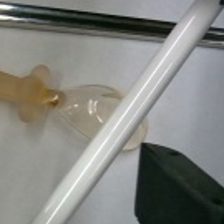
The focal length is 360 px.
(1) Please report the distance between the lens and point (90, 15). In millimeters, please. No need to be exact.
Solution: 196
(2) Depth of point (32, 191) from the viewer, in millimeters? No need to be exact.
Solution: 153
(3) Which is nearer to the camera, would you say: point (90, 92) or point (141, 49)?
Solution: point (90, 92)
(4) Could you tell me how far apart the amber spoon located at (0, 82) and point (150, 25) really are, in millimeters? No need to be exact.
Solution: 83
(5) Say the depth of the amber spoon located at (0, 82). In millimeters, please. No need to be exact.
Solution: 160
(6) For this image, is the camera closer to point (150, 209) or not, when compared with point (150, 25)?
Solution: Yes.
(7) Straight-line distance, point (20, 22) to point (90, 92), in millimeters? No need to be exact.
Solution: 59
